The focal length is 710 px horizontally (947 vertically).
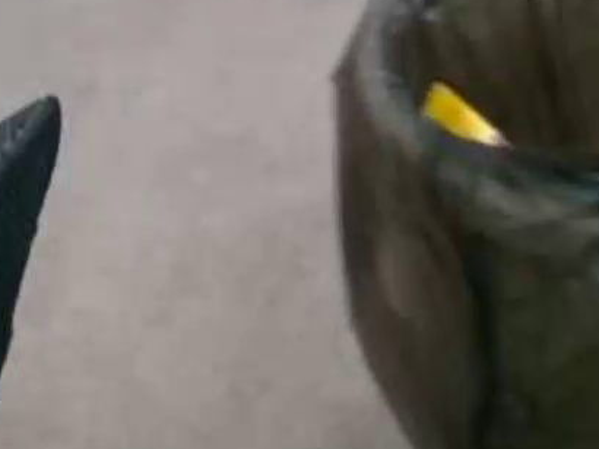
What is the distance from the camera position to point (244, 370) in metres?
0.568

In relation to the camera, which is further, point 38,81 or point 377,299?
point 38,81

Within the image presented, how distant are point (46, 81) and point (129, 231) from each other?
385 mm

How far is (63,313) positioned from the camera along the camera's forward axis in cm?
64.9

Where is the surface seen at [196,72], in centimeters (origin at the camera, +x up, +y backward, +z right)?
(15.4, -95.0, -14.0)

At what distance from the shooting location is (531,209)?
20.5 centimetres

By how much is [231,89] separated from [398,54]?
629mm

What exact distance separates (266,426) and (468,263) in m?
0.332

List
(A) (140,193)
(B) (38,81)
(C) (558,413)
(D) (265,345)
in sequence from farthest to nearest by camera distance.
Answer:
(B) (38,81), (A) (140,193), (D) (265,345), (C) (558,413)

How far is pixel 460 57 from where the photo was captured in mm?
353

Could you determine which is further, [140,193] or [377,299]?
[140,193]

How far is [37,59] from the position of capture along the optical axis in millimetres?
1070

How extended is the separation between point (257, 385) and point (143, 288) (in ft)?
0.508

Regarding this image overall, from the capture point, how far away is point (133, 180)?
2.575 feet

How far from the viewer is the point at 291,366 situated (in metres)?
0.565

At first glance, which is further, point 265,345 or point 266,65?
point 266,65

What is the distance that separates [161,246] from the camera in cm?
69.6

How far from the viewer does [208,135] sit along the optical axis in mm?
832

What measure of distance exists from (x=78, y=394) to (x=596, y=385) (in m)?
0.459

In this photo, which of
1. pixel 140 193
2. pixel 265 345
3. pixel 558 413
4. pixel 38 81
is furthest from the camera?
pixel 38 81

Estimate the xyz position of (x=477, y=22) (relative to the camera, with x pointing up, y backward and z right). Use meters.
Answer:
(0.076, -0.354, 0.088)

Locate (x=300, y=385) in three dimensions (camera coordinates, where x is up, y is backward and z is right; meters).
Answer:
(-0.090, -0.550, 0.000)
